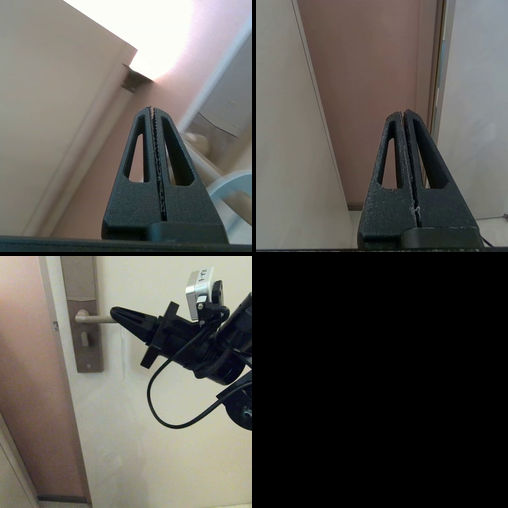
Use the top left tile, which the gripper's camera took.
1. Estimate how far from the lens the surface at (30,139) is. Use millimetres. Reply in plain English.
562 mm.
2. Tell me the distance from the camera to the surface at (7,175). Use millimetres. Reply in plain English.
Estimated at 581 mm.
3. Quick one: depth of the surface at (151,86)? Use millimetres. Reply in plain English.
Approximately 572 mm.
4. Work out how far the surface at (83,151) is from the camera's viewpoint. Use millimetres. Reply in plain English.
643 mm from the camera.
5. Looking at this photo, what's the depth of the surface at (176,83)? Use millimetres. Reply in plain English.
About 481 mm from the camera.
